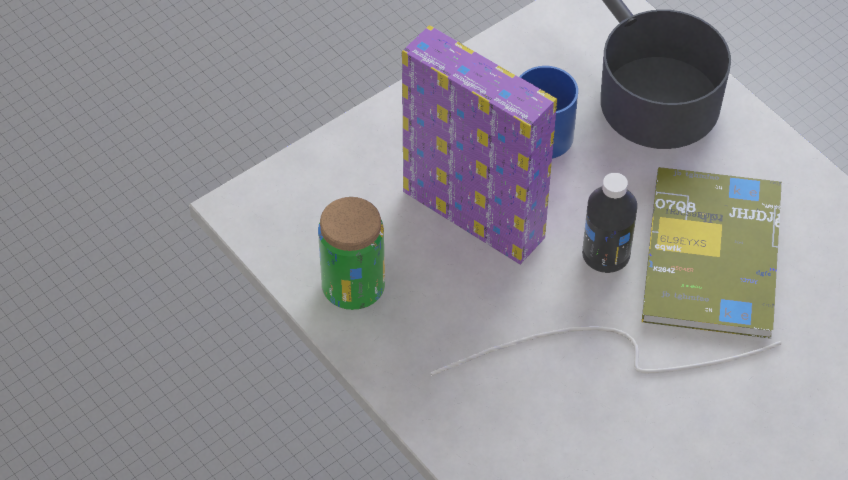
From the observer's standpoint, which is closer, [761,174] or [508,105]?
[508,105]

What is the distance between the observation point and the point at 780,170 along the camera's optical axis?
2676mm

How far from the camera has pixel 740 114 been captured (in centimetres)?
273.4

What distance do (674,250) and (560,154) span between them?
0.22 meters

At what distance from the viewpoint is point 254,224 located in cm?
262.1

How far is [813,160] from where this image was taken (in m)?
2.69

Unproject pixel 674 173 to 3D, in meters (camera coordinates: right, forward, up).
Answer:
(0.332, 2.650, 0.088)

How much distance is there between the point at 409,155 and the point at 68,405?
3.162ft

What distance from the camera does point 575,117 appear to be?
2.66 m

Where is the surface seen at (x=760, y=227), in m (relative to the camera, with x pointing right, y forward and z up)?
(0.437, 2.597, 0.016)

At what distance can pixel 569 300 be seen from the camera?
2.55 metres

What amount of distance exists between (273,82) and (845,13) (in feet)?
3.56

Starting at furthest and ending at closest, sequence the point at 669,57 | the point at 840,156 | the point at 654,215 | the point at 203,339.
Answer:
the point at 840,156
the point at 203,339
the point at 669,57
the point at 654,215

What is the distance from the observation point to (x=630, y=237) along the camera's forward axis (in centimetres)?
253.6

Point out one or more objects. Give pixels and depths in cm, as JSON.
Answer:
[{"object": "box", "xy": [476, 143], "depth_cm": 245.7}, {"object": "jar", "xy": [351, 253], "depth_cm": 244.1}]

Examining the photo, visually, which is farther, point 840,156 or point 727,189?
point 840,156

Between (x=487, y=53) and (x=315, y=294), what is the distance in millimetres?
469

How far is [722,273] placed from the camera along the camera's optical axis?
8.379 ft
